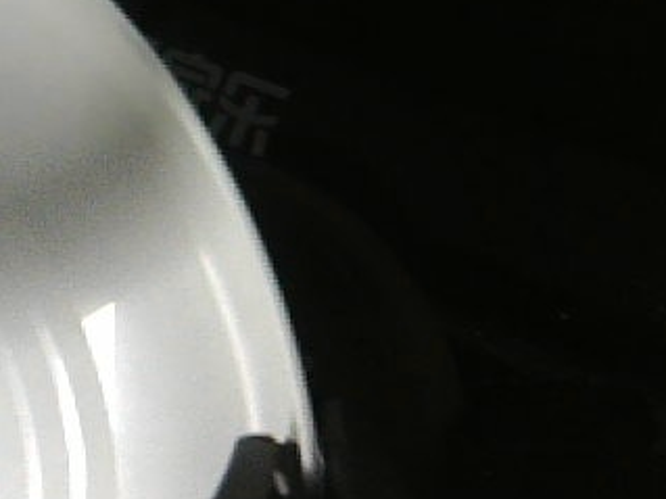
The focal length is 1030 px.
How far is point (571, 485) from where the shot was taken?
0.188m

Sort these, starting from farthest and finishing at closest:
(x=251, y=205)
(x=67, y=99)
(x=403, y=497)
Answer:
(x=251, y=205) > (x=67, y=99) > (x=403, y=497)

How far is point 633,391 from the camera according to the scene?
0.616 feet

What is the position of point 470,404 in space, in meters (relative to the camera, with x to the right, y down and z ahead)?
(0.026, 0.029, 0.193)

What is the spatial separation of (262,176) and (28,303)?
74mm

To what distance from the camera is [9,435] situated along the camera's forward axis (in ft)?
0.470

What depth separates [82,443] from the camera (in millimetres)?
142

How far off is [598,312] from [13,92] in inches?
4.37

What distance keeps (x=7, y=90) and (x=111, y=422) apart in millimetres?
48

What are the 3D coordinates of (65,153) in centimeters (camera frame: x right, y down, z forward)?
(-3.7, -1.3, 13.9)

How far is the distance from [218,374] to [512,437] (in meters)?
0.079

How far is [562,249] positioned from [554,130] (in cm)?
2.3

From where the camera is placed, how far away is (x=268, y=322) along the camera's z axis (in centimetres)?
12.4

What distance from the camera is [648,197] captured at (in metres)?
0.193

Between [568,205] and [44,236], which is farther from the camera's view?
[568,205]

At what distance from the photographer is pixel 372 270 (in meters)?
0.200

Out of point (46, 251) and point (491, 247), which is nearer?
point (46, 251)

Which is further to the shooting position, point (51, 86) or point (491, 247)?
point (491, 247)

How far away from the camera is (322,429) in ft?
0.380

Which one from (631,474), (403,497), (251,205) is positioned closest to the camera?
(403,497)

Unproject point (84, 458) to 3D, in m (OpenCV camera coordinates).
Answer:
(-0.034, 0.029, 0.142)

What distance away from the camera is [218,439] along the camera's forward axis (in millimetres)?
132

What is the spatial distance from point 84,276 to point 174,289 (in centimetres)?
1.5
